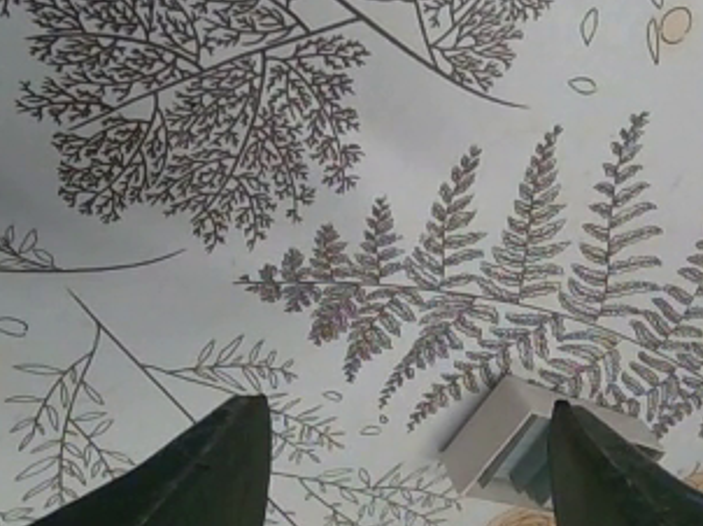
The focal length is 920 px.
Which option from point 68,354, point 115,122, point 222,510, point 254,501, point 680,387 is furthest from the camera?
point 680,387

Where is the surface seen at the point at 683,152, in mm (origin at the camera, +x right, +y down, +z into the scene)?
(73, -24, 197)

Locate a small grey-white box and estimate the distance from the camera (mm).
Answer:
[510, 436], 213 mm

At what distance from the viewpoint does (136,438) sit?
201mm

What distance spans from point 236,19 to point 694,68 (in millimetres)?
95

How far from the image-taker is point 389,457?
22.8 cm

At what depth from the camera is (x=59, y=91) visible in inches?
6.05

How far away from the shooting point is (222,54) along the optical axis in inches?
6.21

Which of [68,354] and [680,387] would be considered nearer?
[68,354]

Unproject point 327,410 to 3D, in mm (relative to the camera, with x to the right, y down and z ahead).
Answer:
(-6, 35, 213)

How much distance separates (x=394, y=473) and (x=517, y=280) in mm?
62

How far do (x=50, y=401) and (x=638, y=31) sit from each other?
0.456 feet

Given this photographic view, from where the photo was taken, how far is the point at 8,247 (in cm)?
16.7

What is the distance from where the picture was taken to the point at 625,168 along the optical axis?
19.6 cm

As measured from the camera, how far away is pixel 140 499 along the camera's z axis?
99 mm

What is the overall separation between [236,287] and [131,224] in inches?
1.00

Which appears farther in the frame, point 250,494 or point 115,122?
point 115,122

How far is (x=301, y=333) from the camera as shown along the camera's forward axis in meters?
0.197
